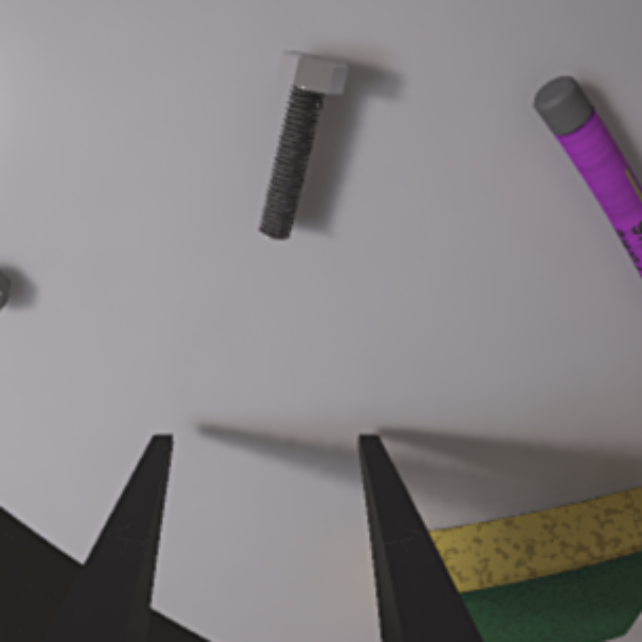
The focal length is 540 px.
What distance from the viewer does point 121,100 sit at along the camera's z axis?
4.39 inches

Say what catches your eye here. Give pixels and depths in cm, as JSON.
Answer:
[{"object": "sponge", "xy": [560, 573], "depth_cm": 16.7}, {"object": "marker", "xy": [617, 195], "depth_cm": 11.6}, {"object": "bolt", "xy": [296, 136], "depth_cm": 11.0}]

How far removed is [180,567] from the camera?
209 mm

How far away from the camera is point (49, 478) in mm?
179

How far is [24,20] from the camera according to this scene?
0.098 metres

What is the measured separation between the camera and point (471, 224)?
13.2cm

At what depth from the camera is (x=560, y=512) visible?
0.189m

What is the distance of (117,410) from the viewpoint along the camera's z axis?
161 mm
